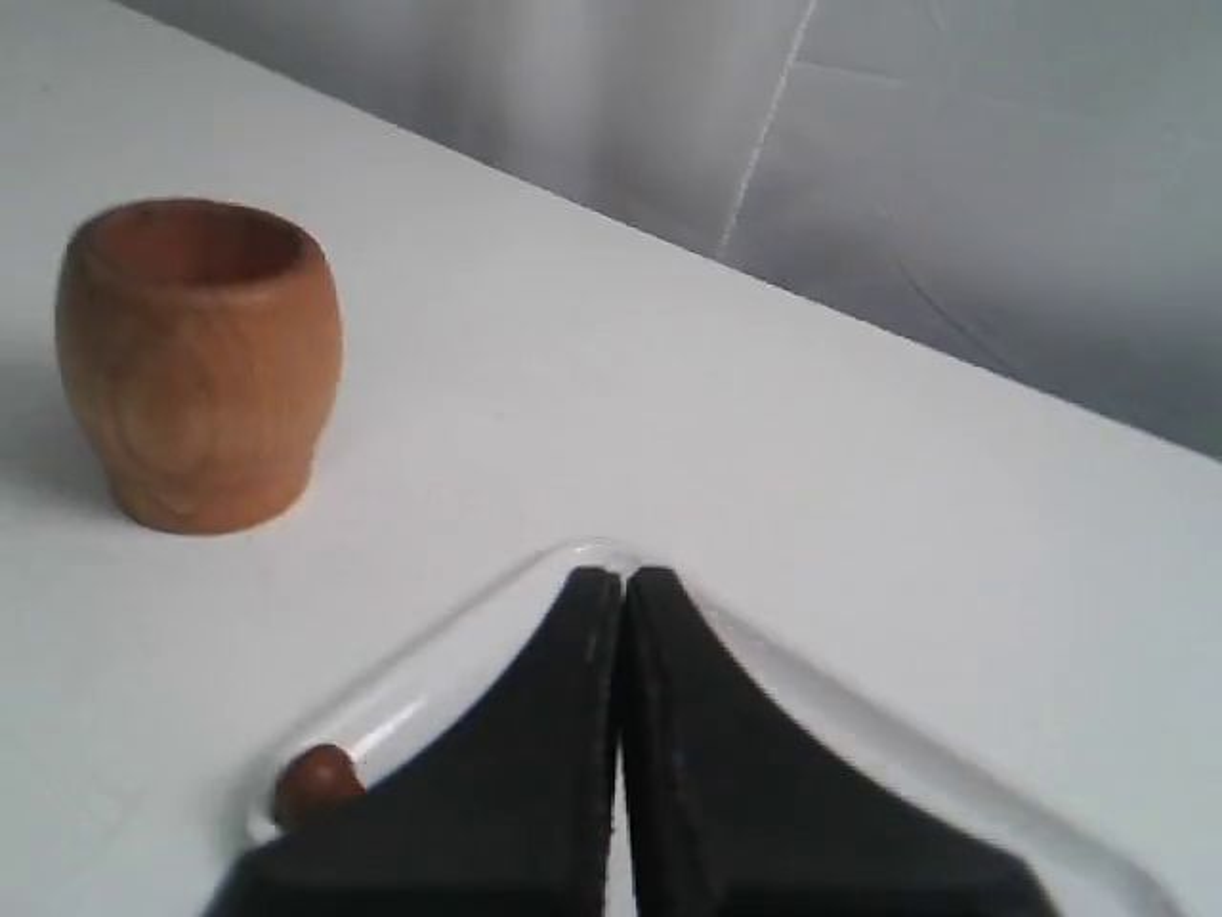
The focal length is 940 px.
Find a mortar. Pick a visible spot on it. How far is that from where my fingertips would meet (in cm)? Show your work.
Where the fingertips would meet: pixel (621, 683), depth ≈ 12.0 cm
Mortar: pixel (199, 362), depth ≈ 33.5 cm
Ahead = object depth - fingertip depth = 33.5 - 12.0 = 21.5 cm
Right of the fingertips ≈ -14.6 cm
Down from the fingertips ≈ -5.4 cm
Total distance = √(ahead² + right² + down²) = √(21.5² + (-14.6)² + (-5.4)²) = 26.5 cm
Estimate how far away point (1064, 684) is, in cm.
42.1
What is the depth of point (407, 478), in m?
0.45
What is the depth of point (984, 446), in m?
0.59
